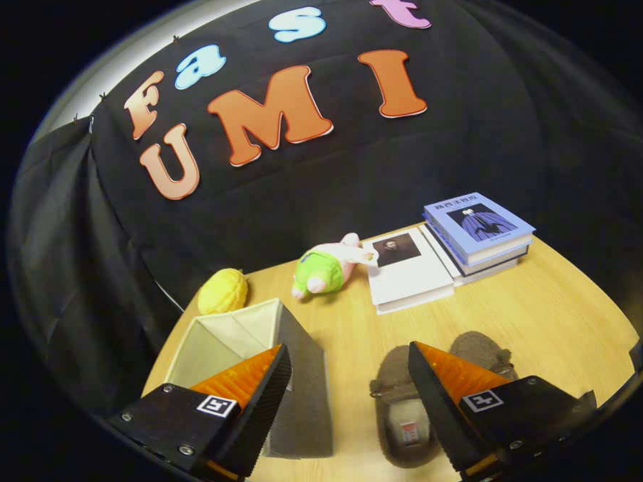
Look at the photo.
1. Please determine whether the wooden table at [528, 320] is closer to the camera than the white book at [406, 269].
Yes
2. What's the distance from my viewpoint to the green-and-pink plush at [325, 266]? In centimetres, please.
48.6 cm
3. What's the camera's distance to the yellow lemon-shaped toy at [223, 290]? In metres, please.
0.605 m
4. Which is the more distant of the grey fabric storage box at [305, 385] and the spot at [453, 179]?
The spot at [453, 179]
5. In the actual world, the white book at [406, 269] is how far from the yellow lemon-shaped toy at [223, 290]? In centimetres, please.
48.1 cm
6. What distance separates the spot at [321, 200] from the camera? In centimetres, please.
77.2 cm
